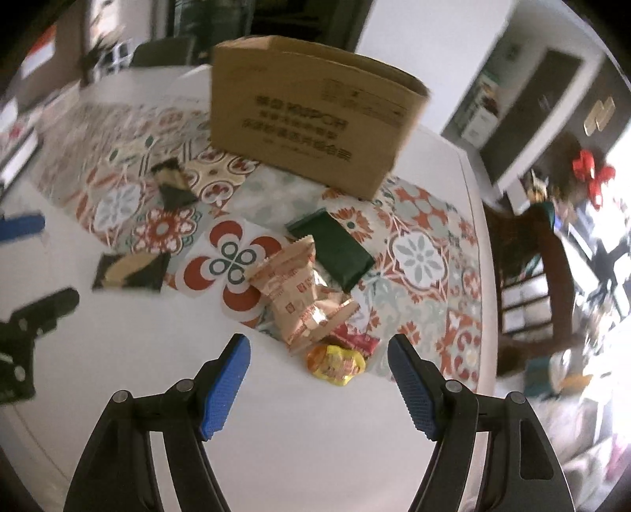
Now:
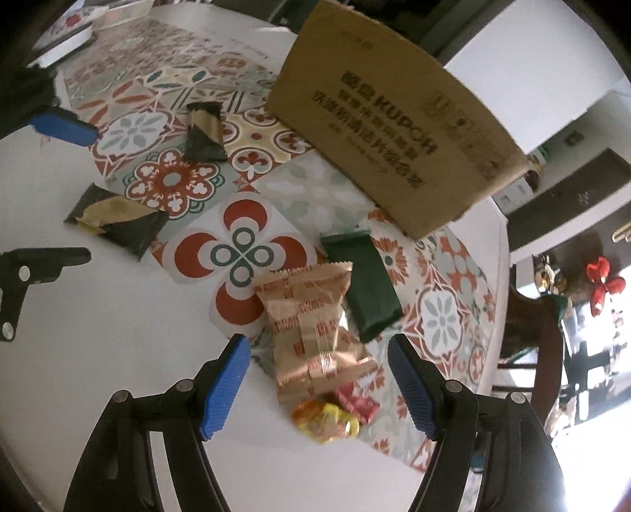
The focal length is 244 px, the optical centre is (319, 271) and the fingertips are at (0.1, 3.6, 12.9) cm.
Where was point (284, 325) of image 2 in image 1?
[274, 295]
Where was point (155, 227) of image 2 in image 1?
[163, 265]
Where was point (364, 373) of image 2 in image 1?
[350, 313]
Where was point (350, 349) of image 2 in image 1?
[330, 297]
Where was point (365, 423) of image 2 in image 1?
[369, 355]
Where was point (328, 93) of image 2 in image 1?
[252, 116]
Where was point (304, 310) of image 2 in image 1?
[284, 279]
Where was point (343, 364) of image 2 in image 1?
[329, 310]
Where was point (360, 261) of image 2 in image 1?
[323, 233]
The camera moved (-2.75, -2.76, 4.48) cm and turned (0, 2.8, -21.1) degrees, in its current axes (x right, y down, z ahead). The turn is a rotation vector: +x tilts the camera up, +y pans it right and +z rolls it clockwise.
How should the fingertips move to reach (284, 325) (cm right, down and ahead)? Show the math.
In image 1: (274, 295)
Lens distortion: small
With the camera's turn undone = (274, 295) rotated by (0, -2.8, 21.1) degrees = (256, 275)
Disparity in y = 275 - 325 = -50 px
Pixels from centre = 275 - 271 = 4 px
Depth = (focal length × move down - pixels from centre × move ahead) / disparity = (244 × (-2.76) - 4 × 4.48) / (-50) = (-673.44 - 17.92) / (-50) = -691.36 / (-50) = 13.8 cm
Right of the camera = (x - centre x) × depth / focal length = (284 - 319) × 13.8 / 244 = -2.0 cm
Down from the camera = (y - centre y) × depth / focal length = (325 - 271) × 13.8 / 244 = 3.1 cm
Offset = (right, down, depth) - fingertips = (-2.0, 3.1, 13.8) - (0.1, 3.6, 12.9) = (-2.1, -0.5, 0.9) cm
Would closing now pinch that exact spot? maybe
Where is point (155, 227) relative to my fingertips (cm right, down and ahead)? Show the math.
In image 1: (163, 265)
Lens distortion: too large to triangulate
Estimated depth ≈ 13.7 cm
Right of the camera ≈ -11.2 cm
Down from the camera ≈ -3.0 cm
Offset = (right, down, depth) - fingertips = (-11.2, -3.0, 13.7) - (0.1, 3.6, 12.9) = (-11.3, -6.6, 0.8) cm
Would closing now pinch that exact spot? no
